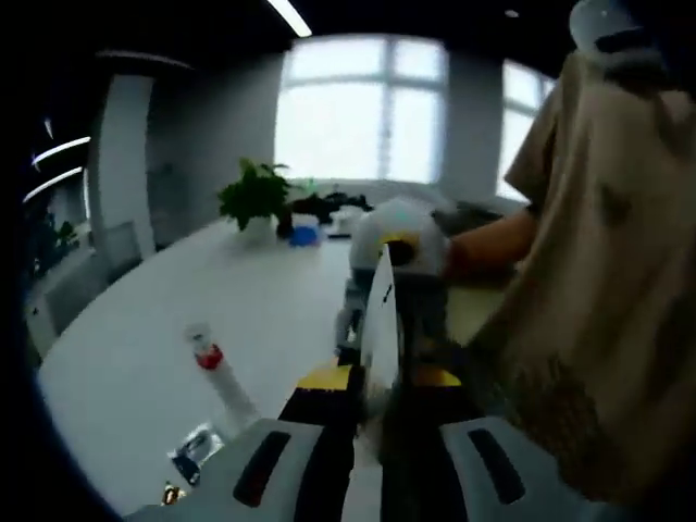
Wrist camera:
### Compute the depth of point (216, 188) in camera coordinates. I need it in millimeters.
2066 millimeters

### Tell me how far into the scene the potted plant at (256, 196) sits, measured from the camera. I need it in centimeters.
85.9 centimeters

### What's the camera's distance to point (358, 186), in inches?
84.3 inches

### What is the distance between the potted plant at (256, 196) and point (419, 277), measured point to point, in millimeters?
917 millimeters

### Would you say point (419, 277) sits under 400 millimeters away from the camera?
yes

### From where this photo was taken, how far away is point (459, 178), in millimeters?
2003 millimeters

